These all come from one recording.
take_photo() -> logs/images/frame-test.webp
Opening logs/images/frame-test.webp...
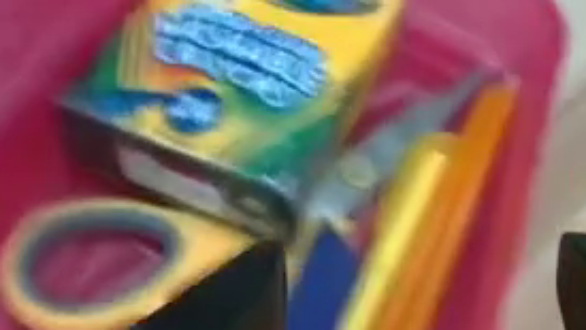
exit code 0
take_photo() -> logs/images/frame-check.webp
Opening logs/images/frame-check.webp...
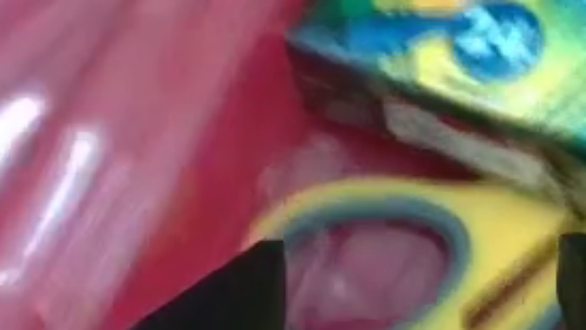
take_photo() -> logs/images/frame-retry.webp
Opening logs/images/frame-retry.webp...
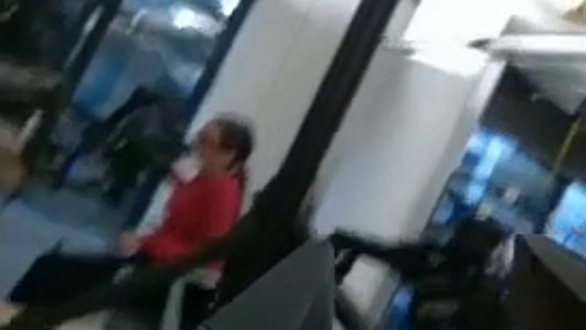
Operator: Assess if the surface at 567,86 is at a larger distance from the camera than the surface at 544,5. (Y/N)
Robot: Y.
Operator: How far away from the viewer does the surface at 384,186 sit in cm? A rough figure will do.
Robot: From the lens, the surface at 384,186 is about 466 cm away.
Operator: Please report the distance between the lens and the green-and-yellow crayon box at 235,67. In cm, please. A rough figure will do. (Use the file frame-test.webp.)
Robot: The green-and-yellow crayon box at 235,67 appears at a camera distance of 21 cm.
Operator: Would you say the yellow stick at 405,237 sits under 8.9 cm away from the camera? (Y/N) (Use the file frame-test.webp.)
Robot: N.
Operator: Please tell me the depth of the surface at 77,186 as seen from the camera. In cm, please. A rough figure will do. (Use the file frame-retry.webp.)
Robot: The camera sees the surface at 77,186 at a depth of 239 cm.
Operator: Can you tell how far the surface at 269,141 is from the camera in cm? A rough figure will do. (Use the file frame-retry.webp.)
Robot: The scene depth at the surface at 269,141 is 479 cm.
